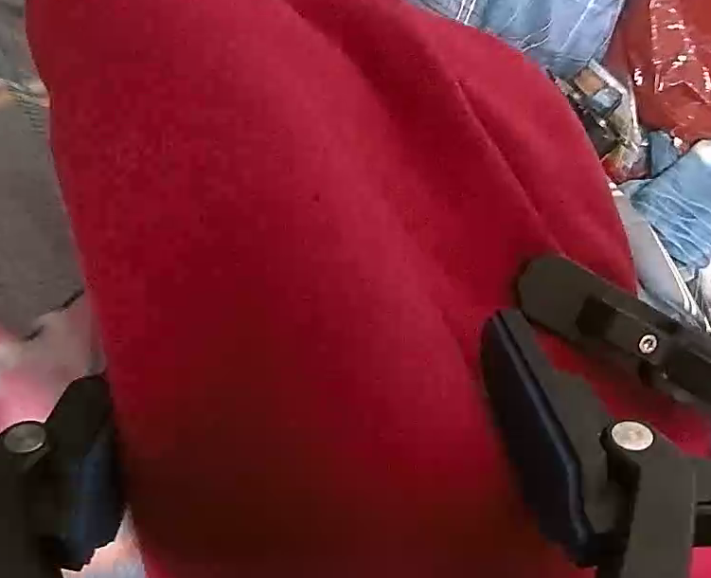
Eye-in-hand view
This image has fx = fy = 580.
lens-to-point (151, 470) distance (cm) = 9
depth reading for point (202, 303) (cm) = 9
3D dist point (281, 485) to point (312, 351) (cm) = 2
